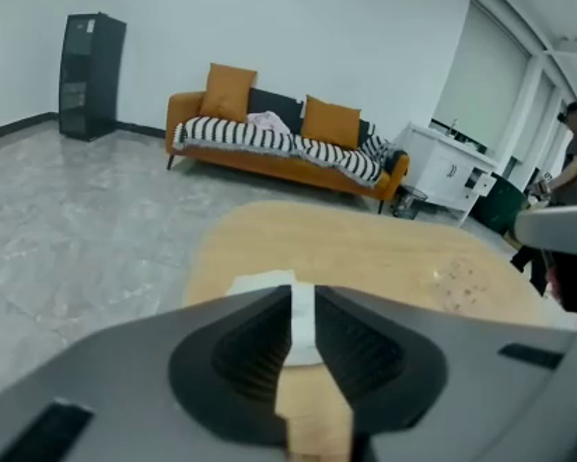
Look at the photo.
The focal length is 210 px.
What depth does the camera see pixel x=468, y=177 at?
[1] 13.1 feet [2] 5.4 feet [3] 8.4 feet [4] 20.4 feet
2
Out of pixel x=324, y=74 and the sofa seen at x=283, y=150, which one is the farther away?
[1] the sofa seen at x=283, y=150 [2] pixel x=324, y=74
2
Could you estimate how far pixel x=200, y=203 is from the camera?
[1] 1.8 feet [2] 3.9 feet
2
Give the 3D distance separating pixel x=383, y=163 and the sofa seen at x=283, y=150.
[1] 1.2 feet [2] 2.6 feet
2
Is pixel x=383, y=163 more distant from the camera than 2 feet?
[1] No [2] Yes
2
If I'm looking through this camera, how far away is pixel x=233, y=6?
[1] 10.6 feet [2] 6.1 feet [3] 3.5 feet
3
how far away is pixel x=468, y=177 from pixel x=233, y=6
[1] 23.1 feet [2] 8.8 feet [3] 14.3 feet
2
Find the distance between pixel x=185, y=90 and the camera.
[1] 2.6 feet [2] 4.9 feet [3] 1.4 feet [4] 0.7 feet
2
